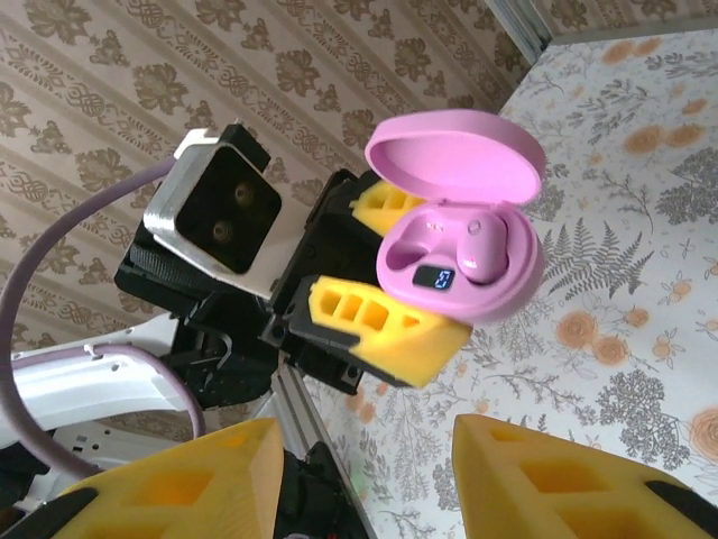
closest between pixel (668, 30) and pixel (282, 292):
pixel (282, 292)
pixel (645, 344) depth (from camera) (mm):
392
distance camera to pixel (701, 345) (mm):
360
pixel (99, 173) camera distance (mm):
613
